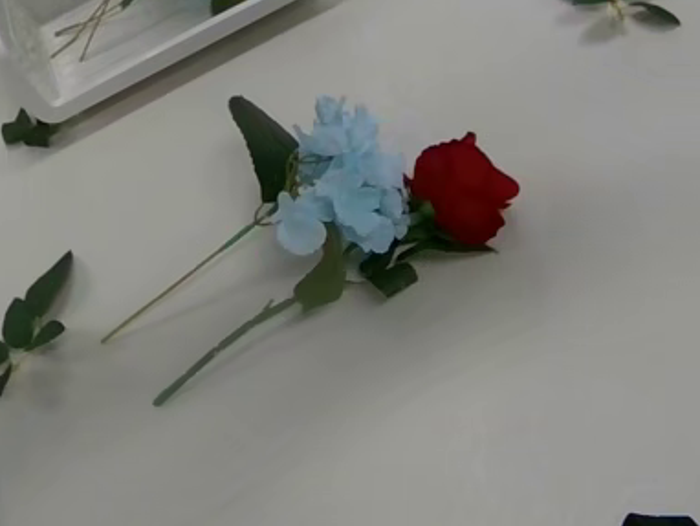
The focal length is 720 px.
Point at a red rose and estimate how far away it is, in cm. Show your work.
Pixel: (466, 195)
Edge pixels: (428, 149), (499, 228)
Apparent size = √((499 - 428)² + (228 - 149)²) = 106 px
Real size ≈ 7.7 cm
Distance from the camera = focal length × real size / apparent size = 720 × 7.7 / 106 = 52.3 cm
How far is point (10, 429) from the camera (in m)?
0.562
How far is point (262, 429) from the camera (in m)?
0.496
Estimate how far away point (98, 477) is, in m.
0.512
